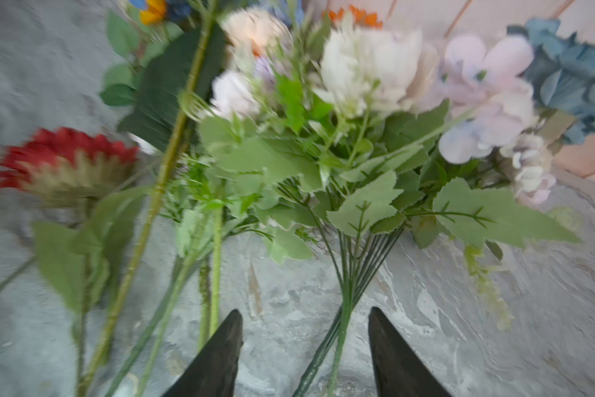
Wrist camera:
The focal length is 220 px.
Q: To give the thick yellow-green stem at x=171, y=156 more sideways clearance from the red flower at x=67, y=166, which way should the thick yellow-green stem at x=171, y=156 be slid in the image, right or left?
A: right
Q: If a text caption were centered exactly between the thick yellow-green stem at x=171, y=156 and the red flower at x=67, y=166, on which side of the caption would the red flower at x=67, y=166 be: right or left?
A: left
